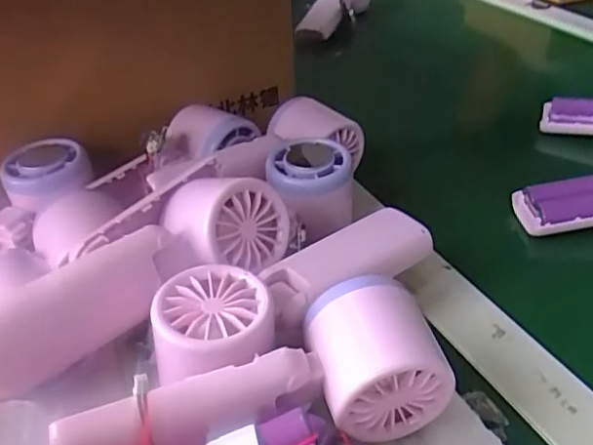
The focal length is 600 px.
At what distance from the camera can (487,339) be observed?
1.082 ft

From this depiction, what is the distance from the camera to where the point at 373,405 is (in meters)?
0.25

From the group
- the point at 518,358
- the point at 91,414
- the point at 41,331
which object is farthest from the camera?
the point at 518,358

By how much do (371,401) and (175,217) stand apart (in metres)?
0.15

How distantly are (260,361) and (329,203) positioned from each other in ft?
0.51

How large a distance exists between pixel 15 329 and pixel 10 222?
0.468 ft

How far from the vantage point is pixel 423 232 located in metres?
0.34

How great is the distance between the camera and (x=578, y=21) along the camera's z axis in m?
0.83

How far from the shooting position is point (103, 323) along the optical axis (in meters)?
0.29

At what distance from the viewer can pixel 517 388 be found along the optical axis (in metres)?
0.30

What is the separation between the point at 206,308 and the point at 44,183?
0.18 metres

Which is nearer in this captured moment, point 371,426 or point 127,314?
point 371,426

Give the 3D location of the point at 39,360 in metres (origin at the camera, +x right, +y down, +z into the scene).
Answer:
(-0.116, 0.062, 0.270)

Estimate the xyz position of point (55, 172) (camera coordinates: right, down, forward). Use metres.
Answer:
(-0.156, -0.032, 0.387)

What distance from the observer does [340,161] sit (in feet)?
1.27

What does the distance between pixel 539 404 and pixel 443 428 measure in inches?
2.32

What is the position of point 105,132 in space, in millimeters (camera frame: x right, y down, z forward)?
(-179, -85, 564)

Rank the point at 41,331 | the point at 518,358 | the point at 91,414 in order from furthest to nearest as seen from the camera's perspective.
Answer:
the point at 518,358
the point at 41,331
the point at 91,414

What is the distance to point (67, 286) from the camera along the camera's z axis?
0.28 metres

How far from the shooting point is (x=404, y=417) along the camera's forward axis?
0.27 m

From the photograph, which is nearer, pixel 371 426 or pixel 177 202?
pixel 371 426

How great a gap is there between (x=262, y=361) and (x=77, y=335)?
0.09 metres

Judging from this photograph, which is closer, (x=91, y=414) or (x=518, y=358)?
(x=91, y=414)
